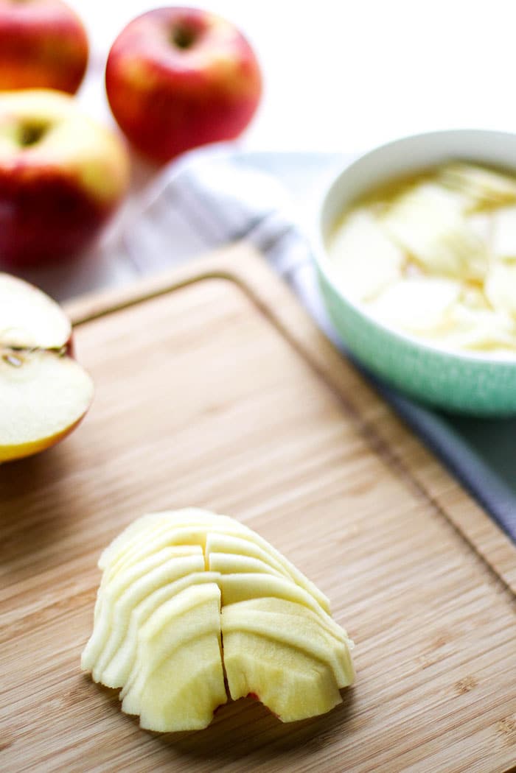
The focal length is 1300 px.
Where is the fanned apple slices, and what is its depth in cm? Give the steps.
Location: (211, 624)
Edge pixels: (99, 587), (353, 671)
Span in the image = √((353 - 99)² + (671 - 587)²) = 268 px
Physical span ≈ 8.4 cm
Distance = focal length × physical span / span in the image = 1300 × 8.4 / 268 = 40.7 cm
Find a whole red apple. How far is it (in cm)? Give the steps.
Location: (182, 80)
Edge pixels: (107, 93), (259, 68)
Span in the image = √((259 - 107)² + (93 - 68)²) = 154 px
Physical span ≈ 6.9 cm
Distance = focal length × physical span / span in the image = 1300 × 6.9 / 154 = 58.2 cm
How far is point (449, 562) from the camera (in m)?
0.454
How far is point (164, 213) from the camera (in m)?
0.590
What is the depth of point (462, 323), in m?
0.478
